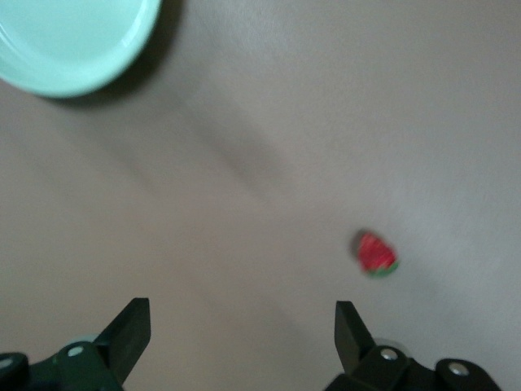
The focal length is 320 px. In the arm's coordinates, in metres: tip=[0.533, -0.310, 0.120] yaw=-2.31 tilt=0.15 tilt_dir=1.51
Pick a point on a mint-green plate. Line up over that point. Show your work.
Mint-green plate: pixel (63, 48)
Spot straight below the gripper: (268, 241)
Error right in the image ≈ -0.173 m
Error up in the image ≈ 0.173 m
Image right, in the arm's axes = (cos(yaw), sin(yaw)) = (cos(-2.31), sin(-2.31)) = (-0.674, -0.739)
Image up, in the arm's axes = (-sin(yaw), cos(yaw)) = (0.739, -0.674)
Move = error right × image right + error up × image up = -0.173 × (-0.674, -0.739) + 0.173 × (0.739, -0.674) = (0.244, 0.011) m
Goal = tip + move = (0.533, -0.310) + (0.244, 0.011) = (0.777, -0.299) m
Length of the move = √(0.244² + 0.011²) = 0.244 m
Lined up to begin with (within 0.02 m)? 0.244 ≥ 0.02, so no
